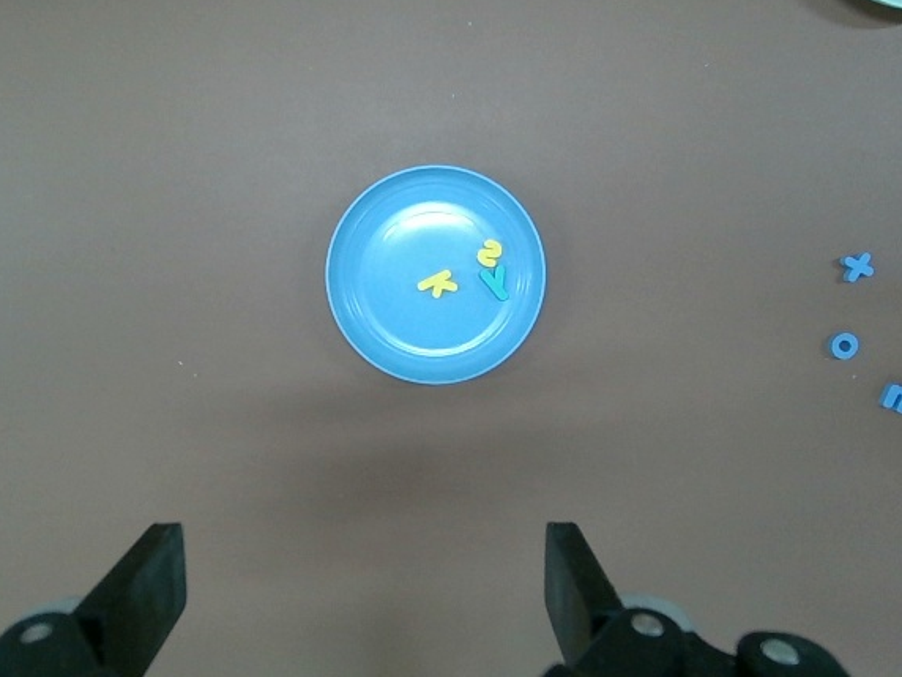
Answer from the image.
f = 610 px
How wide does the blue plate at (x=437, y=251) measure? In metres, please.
0.20 metres
